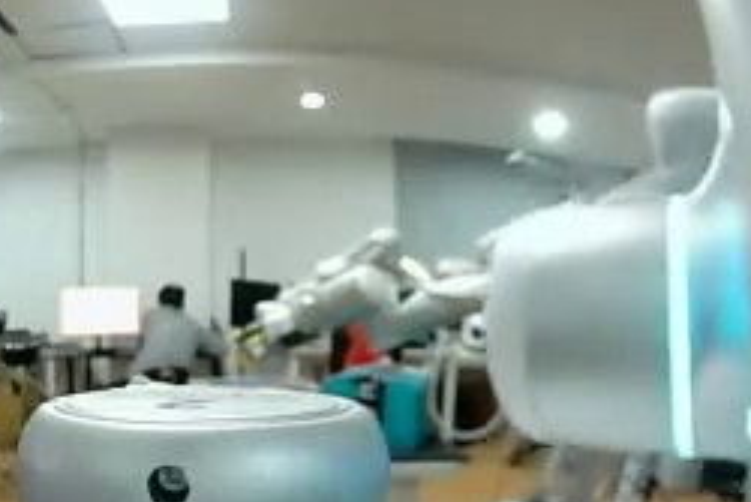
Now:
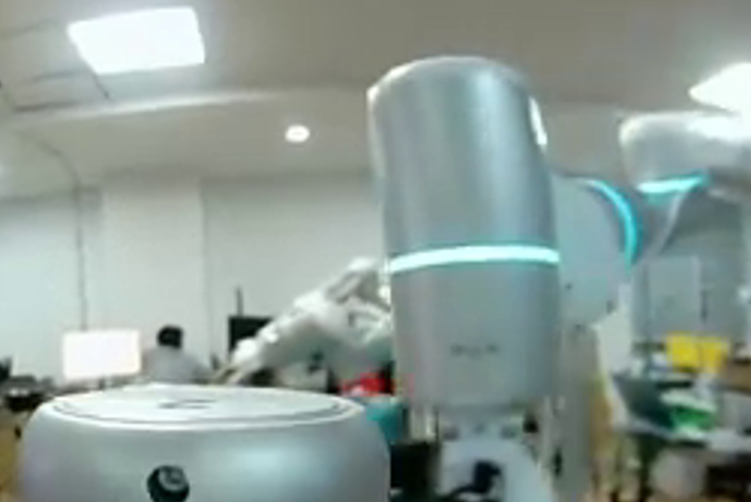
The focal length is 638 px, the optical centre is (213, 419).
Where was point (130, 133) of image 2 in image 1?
[143, 89]
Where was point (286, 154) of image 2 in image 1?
[300, 120]
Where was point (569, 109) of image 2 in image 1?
[587, 96]
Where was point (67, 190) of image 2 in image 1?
[73, 144]
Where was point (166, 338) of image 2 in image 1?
[168, 298]
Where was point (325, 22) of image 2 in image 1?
out of view
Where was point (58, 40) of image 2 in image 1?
out of view
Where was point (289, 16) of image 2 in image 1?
out of view
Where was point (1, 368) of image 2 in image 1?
out of view
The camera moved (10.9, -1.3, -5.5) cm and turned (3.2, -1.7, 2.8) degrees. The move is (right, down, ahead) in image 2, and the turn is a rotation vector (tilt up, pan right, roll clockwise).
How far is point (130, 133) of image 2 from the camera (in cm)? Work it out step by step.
Match in image 1: (143, 89)
Lens distortion: too large to triangulate
Depth ≈ 395.1 cm
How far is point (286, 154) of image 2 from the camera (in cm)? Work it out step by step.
Match in image 1: (300, 120)
Lens distortion: too large to triangulate
Depth ≈ 456.8 cm
